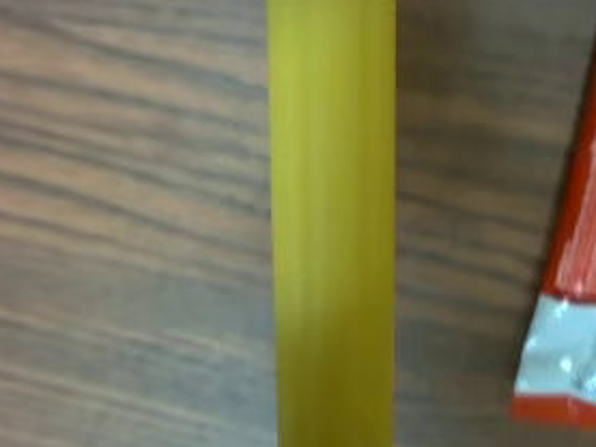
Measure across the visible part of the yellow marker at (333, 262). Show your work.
True span ≈ 1.3 cm
Endpoints: (274, 263), (392, 262)
Apparent span = √((392 - 274)² + (263 - 262)²) = 118 px
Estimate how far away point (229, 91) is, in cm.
14.8
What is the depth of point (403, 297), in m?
0.17
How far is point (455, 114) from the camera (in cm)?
14.7
